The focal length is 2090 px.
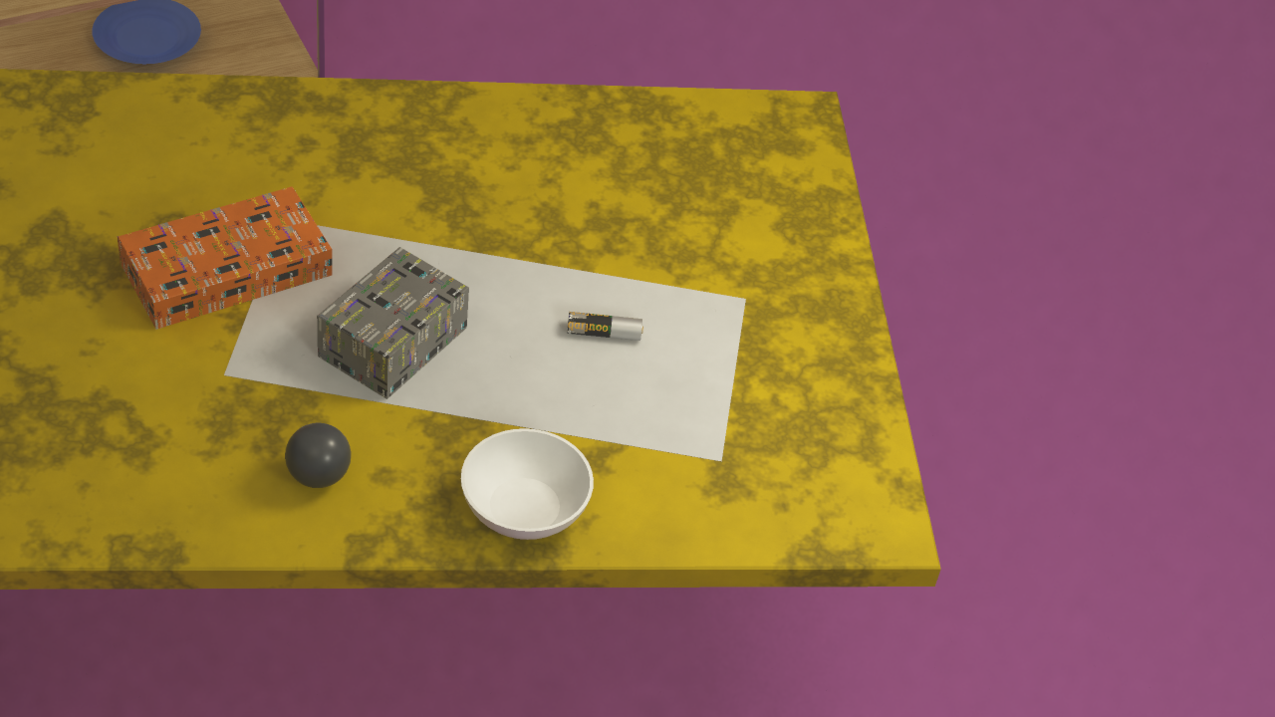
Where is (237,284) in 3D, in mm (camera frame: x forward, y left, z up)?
(1940, 372, 69)

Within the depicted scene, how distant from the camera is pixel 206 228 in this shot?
1972mm

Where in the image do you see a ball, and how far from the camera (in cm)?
[318, 455], 178.2 cm

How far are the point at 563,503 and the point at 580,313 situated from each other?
0.723ft

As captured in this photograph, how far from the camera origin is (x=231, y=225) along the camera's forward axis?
197.8 cm

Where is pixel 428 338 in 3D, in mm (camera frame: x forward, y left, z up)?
(1908, 191, 19)

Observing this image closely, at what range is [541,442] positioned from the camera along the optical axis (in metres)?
1.842

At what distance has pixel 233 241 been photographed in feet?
6.444

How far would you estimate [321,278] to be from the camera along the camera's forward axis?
199.2cm

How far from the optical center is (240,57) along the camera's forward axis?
3.216 meters

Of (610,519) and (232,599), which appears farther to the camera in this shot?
(232,599)

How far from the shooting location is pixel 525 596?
8.505ft

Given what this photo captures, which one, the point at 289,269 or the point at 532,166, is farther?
the point at 532,166

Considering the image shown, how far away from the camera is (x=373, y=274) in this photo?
1926 millimetres

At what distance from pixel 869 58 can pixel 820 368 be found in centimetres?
150.9

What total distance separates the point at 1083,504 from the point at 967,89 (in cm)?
85.4

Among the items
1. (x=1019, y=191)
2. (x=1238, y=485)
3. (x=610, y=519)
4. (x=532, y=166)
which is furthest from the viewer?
(x=1019, y=191)

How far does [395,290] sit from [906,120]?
1.552 metres
